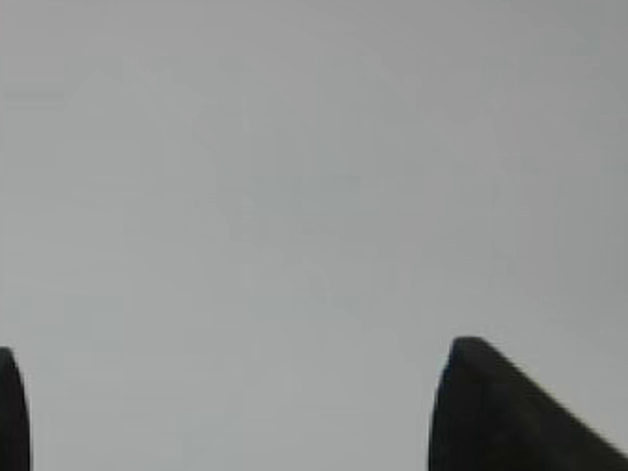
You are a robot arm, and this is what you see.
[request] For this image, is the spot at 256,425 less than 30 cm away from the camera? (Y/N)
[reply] N
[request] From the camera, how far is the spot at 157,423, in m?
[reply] About 0.370 m.
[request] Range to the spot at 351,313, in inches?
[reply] It's roughly 16.4 in from the lens.
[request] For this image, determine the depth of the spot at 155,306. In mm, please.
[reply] Estimated at 400 mm.
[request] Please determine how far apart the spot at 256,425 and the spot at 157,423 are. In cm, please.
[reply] roughly 4.1 cm
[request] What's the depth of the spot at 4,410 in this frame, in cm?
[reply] 10.4 cm.
